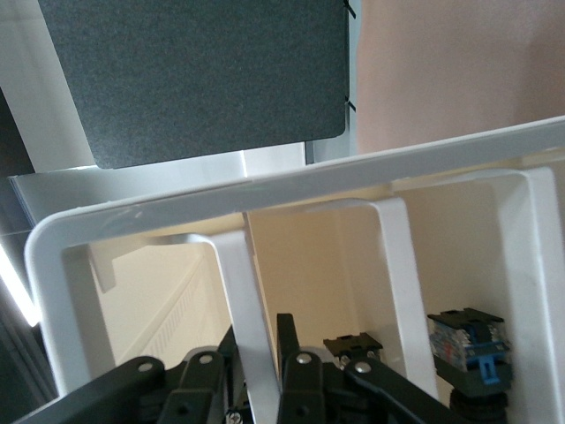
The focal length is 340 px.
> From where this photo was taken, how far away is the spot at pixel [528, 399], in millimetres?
177 mm
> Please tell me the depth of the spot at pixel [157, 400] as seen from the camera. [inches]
4.2 in
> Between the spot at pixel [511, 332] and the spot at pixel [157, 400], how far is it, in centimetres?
17.9 cm
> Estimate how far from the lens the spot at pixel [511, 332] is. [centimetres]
18.2 cm
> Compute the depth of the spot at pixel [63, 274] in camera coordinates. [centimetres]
12.0 cm
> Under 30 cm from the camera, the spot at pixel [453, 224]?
yes
